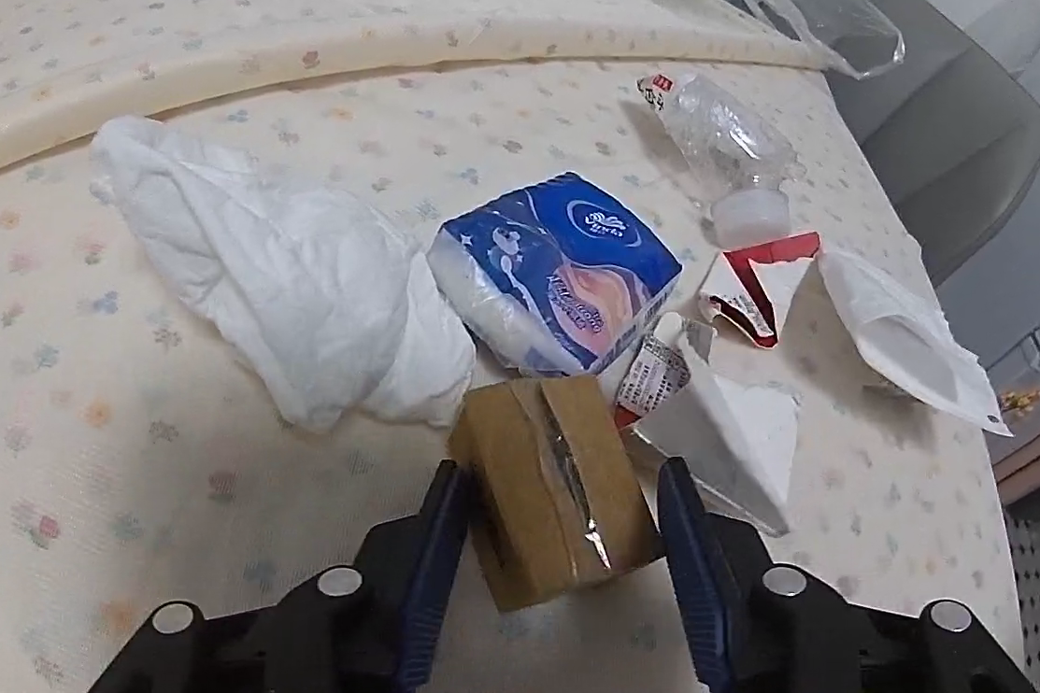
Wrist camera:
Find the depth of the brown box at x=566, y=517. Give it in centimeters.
Approx. 11.1 cm
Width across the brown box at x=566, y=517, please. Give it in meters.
Approx. 0.033 m
